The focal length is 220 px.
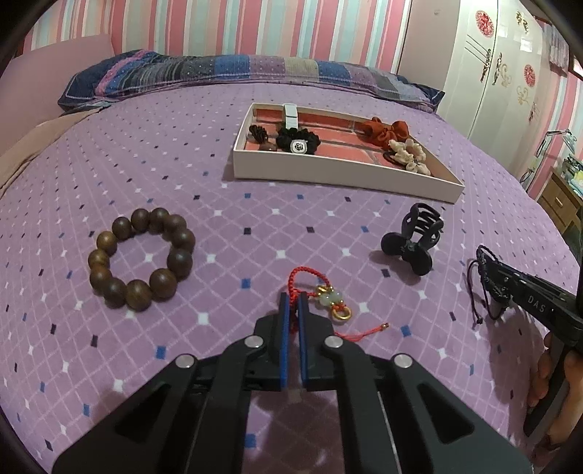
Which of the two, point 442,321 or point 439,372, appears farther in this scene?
point 442,321

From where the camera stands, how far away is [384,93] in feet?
3.118

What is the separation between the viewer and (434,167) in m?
0.332

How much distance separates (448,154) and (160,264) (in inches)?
25.96

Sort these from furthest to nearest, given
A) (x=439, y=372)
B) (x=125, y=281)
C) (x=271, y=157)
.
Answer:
1. (x=271, y=157)
2. (x=125, y=281)
3. (x=439, y=372)

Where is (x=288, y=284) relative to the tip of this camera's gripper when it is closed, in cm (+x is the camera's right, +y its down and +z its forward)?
(-0.2, -0.5, 1.6)

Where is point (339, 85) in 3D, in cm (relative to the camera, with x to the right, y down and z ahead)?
(23.1, -75.0, 88.9)

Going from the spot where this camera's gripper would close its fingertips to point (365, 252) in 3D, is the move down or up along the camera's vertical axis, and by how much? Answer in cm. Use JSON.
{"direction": "up", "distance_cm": 2.4}

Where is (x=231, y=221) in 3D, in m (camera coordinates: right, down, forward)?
(-0.052, -0.016, 0.191)

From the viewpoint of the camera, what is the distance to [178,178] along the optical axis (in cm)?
23.4

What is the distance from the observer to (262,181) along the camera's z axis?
0.241 meters

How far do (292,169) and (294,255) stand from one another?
0.110 meters

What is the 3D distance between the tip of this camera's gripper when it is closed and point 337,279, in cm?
4.5

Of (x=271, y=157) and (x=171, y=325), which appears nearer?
(x=171, y=325)

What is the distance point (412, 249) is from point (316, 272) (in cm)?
7.7

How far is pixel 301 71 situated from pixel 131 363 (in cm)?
114.7

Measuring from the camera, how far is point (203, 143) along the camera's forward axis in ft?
1.008

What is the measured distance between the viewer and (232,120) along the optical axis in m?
0.388

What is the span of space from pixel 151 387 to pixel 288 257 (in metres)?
0.133

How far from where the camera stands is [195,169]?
25.1 cm

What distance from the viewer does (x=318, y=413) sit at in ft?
0.309

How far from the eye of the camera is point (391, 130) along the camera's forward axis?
38.1 cm

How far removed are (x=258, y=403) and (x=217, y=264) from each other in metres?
0.101

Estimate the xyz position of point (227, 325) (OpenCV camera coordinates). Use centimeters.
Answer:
(-4.0, 5.3, 12.7)

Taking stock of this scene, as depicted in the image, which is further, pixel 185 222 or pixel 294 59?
pixel 294 59

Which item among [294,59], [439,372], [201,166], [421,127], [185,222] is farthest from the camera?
[294,59]

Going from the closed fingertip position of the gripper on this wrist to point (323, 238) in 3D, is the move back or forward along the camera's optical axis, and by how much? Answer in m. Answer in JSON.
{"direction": "forward", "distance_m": 0.058}
